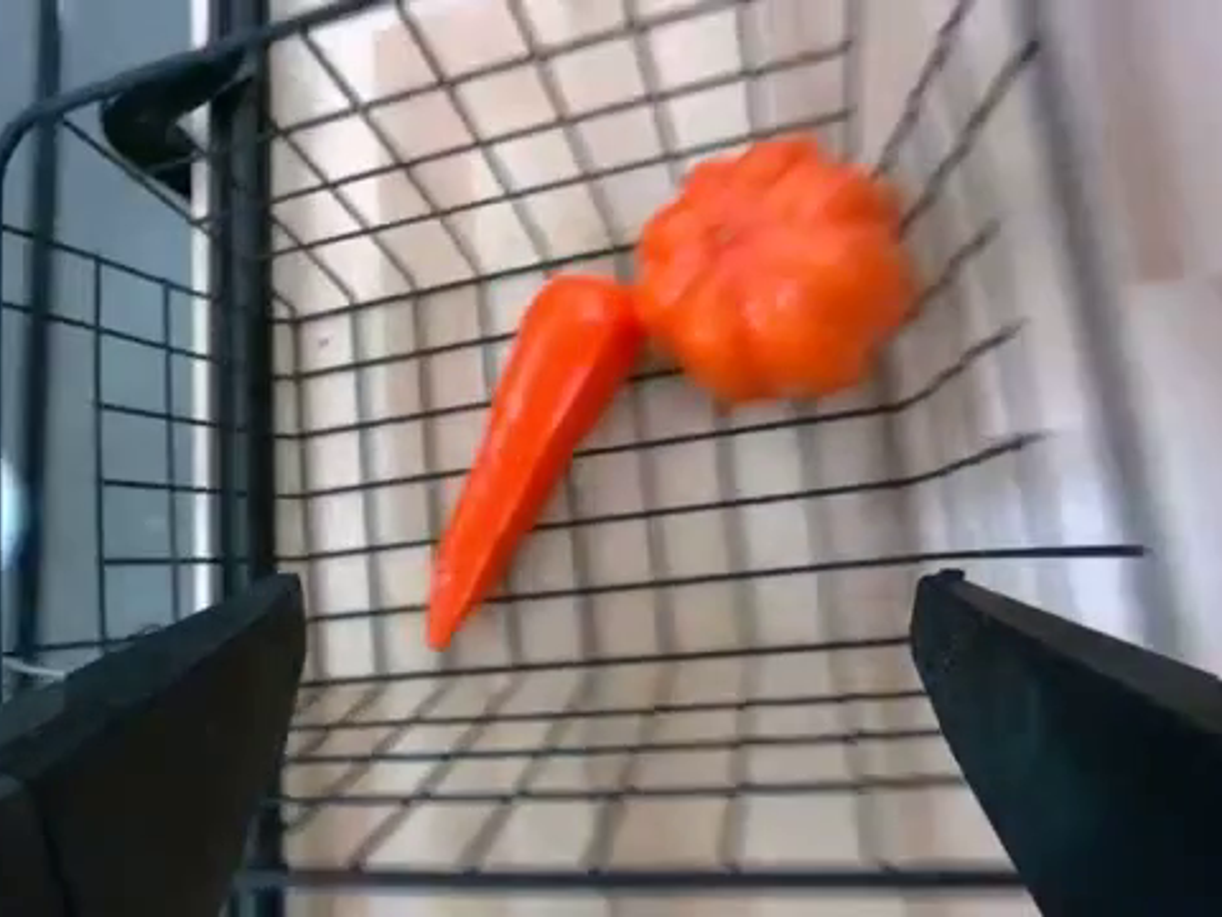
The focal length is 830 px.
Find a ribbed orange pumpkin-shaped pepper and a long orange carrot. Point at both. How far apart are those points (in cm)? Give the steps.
Ribbed orange pumpkin-shaped pepper: pixel (780, 263), depth: about 23.5 cm
Long orange carrot: pixel (530, 439), depth: about 28.3 cm
Difference across the image: about 8.7 cm
Depth difference = 28.3 - 23.5 = 4.8 cm
Distance = sqrt(difference across the image^2 + depth difference^2) = sqrt(8.7^2 + 4.8^2) = 9.9 cm
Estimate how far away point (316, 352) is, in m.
0.350
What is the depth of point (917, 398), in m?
0.275
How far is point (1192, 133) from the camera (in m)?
0.261
